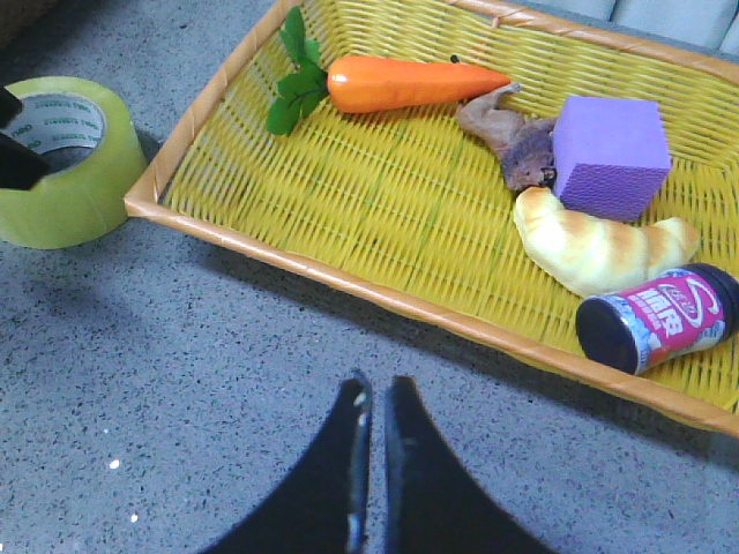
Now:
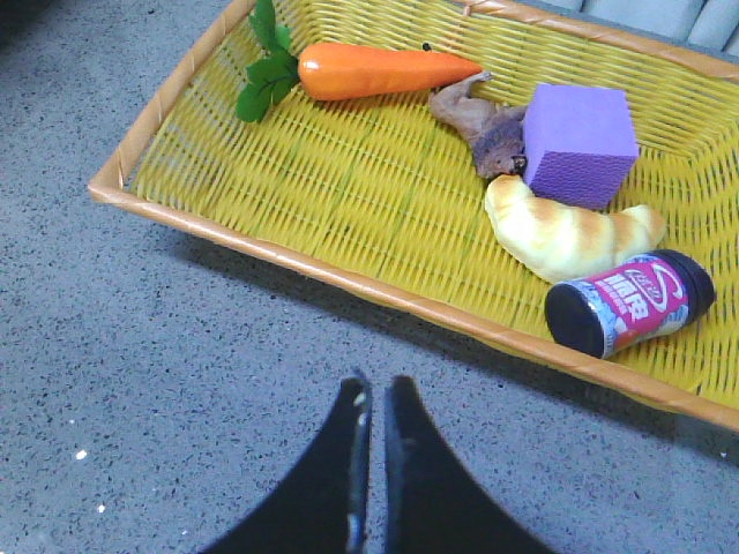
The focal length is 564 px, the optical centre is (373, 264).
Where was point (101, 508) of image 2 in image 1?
[133, 517]
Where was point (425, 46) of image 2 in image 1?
[453, 58]
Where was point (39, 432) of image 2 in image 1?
[74, 441]
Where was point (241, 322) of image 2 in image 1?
[271, 333]
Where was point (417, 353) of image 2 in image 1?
[445, 367]
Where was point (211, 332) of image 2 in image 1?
[241, 344]
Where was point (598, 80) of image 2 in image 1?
[630, 91]
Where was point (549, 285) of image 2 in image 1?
[579, 299]
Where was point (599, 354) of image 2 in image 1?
[632, 370]
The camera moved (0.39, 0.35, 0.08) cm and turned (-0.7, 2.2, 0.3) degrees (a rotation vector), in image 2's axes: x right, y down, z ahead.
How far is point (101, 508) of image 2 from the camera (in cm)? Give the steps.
In image 1: (133, 517)
Lens distortion: small
With the camera's turn undone = (133, 517) rotated by (0.7, -2.2, -0.3) degrees = (110, 514)
Shift in x = 110 - 101 = 9 px, too small to triangulate
Depth ≈ 27.8 cm
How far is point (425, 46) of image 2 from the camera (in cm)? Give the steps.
In image 1: (453, 58)
Lens distortion: small
With the camera's turn undone = (453, 58) rotated by (0.7, -2.2, -0.3) degrees = (430, 51)
Shift in x = 430 - 425 = 5 px, too small to triangulate
Depth ≈ 45.3 cm
